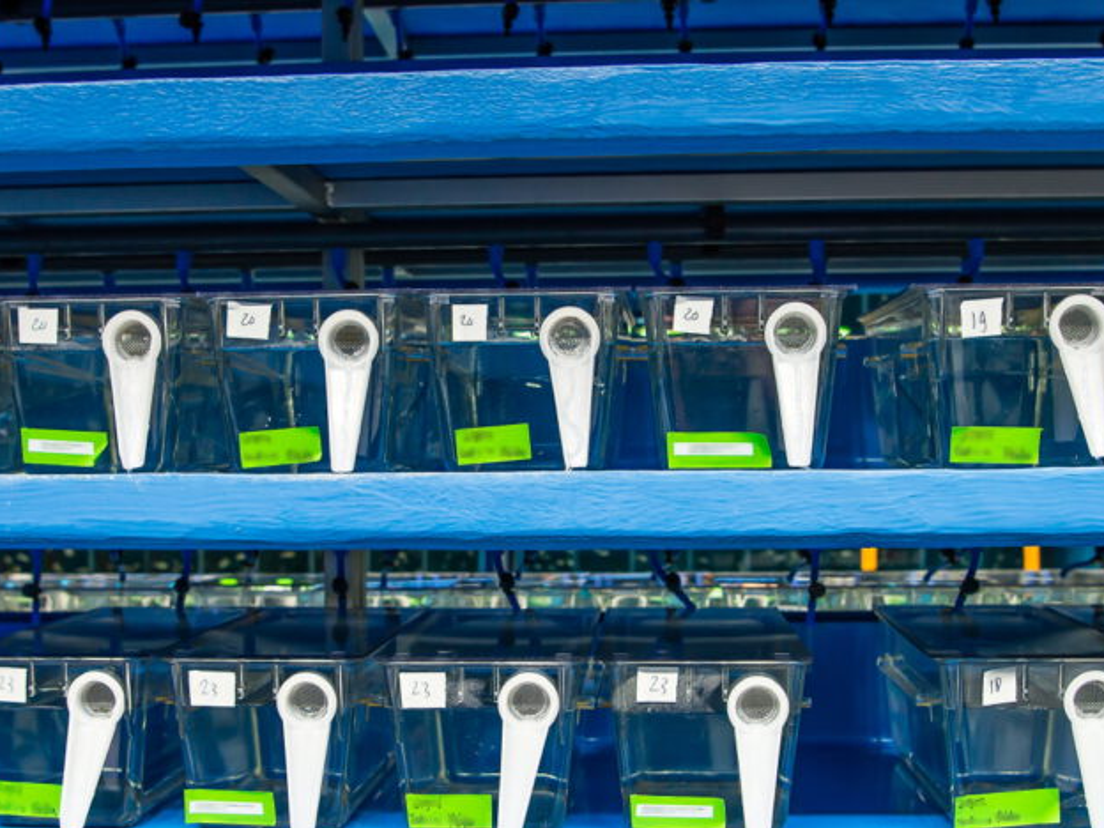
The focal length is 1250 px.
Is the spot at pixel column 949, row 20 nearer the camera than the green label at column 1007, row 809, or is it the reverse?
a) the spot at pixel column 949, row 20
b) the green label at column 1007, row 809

b

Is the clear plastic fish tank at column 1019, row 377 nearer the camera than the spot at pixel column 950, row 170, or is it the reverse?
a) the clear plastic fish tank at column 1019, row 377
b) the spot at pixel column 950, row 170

a

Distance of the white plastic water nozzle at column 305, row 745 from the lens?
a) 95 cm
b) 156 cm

a

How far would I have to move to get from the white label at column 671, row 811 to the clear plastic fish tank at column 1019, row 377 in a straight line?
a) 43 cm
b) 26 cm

a

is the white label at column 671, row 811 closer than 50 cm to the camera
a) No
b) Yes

a

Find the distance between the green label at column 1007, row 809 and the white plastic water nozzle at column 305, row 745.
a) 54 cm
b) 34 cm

a

